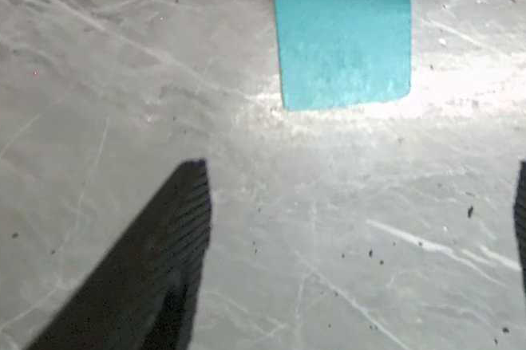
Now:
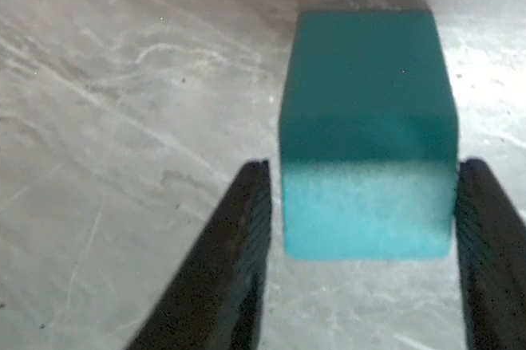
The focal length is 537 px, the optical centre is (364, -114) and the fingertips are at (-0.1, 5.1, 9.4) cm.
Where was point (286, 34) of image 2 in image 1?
out of view
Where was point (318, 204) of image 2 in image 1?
[307, 62]
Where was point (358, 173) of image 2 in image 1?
[337, 30]
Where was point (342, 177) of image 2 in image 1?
[325, 35]
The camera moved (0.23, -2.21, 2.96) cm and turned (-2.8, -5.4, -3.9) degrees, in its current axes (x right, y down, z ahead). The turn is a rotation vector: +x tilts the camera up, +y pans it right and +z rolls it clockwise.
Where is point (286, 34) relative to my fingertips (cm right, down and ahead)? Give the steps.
Match in image 1: out of view, so can't triangulate
Estimated depth ≈ 11.7 cm
Right of the camera ≈ -1.7 cm
Down from the camera ≈ 3.0 cm
Offset = (right, down, depth) − fingertips = (-1.7, 3.0, 11.7) − (-0.1, 5.1, 9.4) = (-1.6, -2.1, 2.3) cm
Between the fingers? no
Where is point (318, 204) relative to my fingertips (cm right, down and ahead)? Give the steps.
Match in image 1: (307, 62)
Lens distortion: small
Corrected for the turn = (307, 62) rotated by (2.8, 5.4, 3.9) degrees = (348, 30)
Parallax in y = 30 − 204 = -174 px
Pixels from centre = 30 − (-114) = 144 px
Depth = (focal length × move down − pixels from centre × move ahead) ÷ parallax = (537 × (-2.21) − 144 × 2.96) ÷ (-174) = (-1186.77 − 426.24) ÷ (-174) = -1613.01 ÷ (-174) = 9.3 cm
Right of the camera ≈ -0.8 cm
Down from the camera ≈ 5.2 cm
Offset = (right, down, depth) − fingertips = (-0.8, 5.2, 9.3) − (-0.1, 5.1, 9.4) = (-0.7, 0.1, -0.1) cm
Between the fingers? yes
